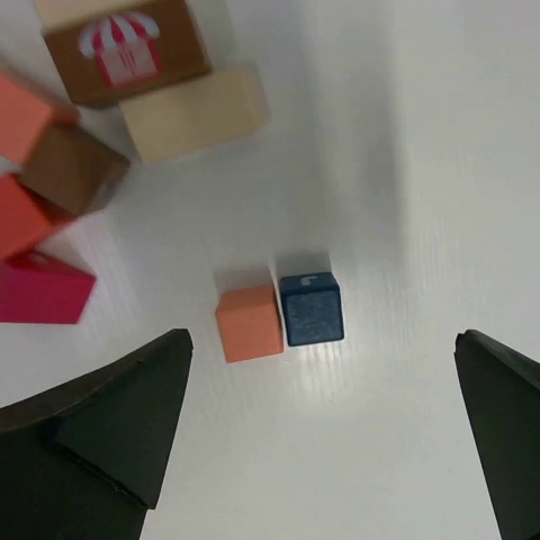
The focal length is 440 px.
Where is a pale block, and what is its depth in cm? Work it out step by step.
Position in the image: (177, 120)
Endpoints: (131, 134), (261, 94)
Apparent span = sqrt((261 - 131)**2 + (134 - 94)**2) = 136 px
Real span ~ 6.4 cm
Distance = focal length * real span / apparent span = 440 * 6.4 / 136 = 20.7 cm
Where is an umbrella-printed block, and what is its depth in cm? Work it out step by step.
Position in the image: (118, 55)
Endpoints: (59, 73), (197, 28)
Apparent span = sqrt((197 - 59)**2 + (73 - 28)**2) = 145 px
Real span ~ 6.0 cm
Distance = focal length * real span / apparent span = 440 * 6.0 / 145 = 18.2 cm
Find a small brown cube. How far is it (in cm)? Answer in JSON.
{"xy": [73, 171], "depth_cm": 19.0}
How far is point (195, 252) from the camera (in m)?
0.234
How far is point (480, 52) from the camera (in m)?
0.225
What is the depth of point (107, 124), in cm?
21.2
